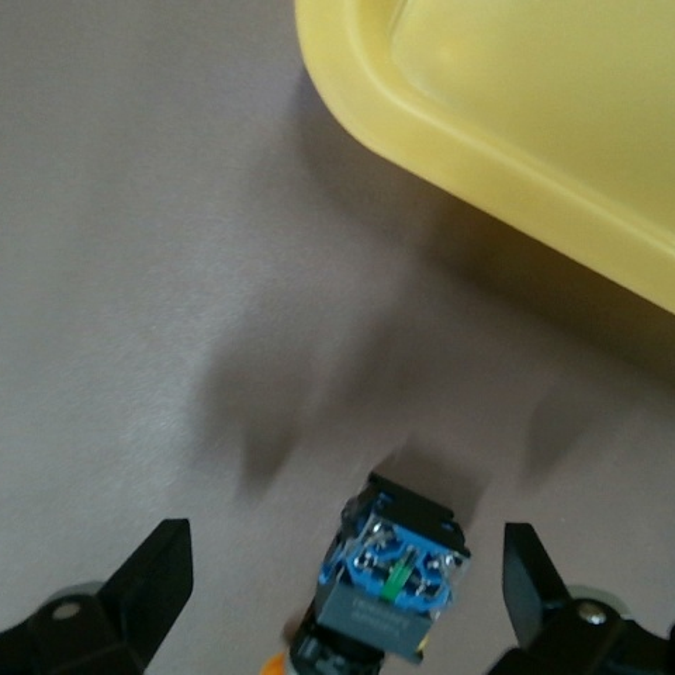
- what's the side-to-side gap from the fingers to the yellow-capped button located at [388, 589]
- 11 millimetres to the right.
